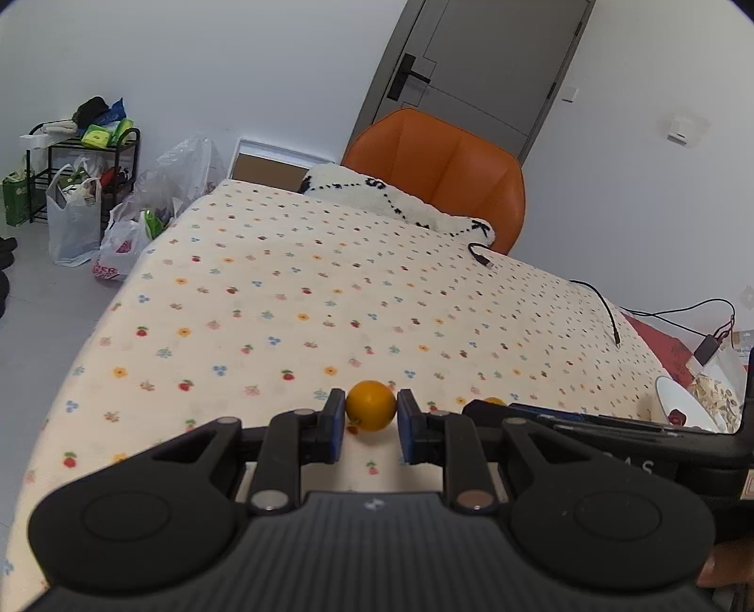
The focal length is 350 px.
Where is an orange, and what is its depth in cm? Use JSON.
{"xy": [370, 402], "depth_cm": 14.8}
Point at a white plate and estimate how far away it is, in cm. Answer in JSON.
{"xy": [668, 394], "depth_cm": 31.0}
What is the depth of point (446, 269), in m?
0.390
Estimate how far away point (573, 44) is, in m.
1.207
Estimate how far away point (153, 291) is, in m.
0.196
